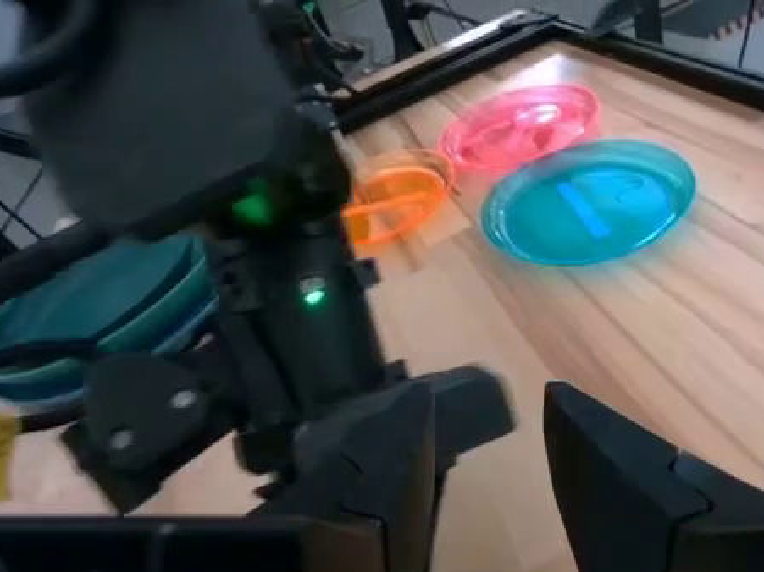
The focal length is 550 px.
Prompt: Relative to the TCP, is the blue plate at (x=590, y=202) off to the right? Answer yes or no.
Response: Yes.

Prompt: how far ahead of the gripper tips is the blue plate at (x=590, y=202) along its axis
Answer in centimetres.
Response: 33.4

